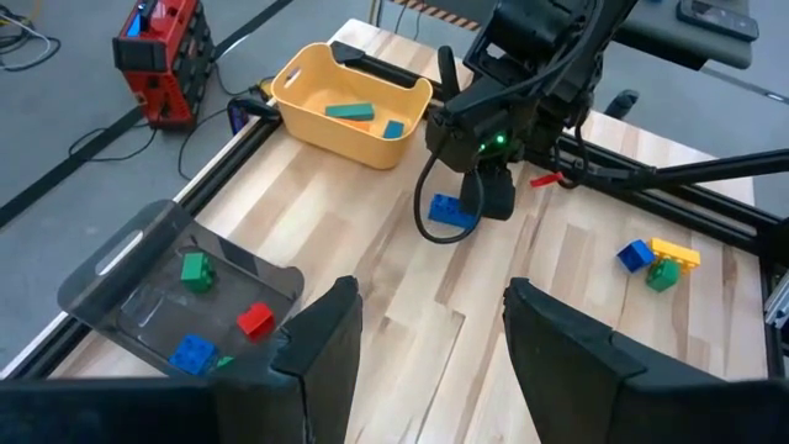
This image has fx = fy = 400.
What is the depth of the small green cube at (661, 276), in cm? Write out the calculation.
Actual size ≈ 4.3 cm
Edges: (651, 287), (676, 263)
Size in pixels = sqrt((676 - 651)^2 + (287 - 263)^2) = 35 px
Distance from the camera = focal length * actual size / size in pixels = 400 * 4.3 / 35 = 49.1 cm
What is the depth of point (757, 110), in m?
2.094
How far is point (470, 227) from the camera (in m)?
0.507
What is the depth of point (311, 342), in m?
0.069
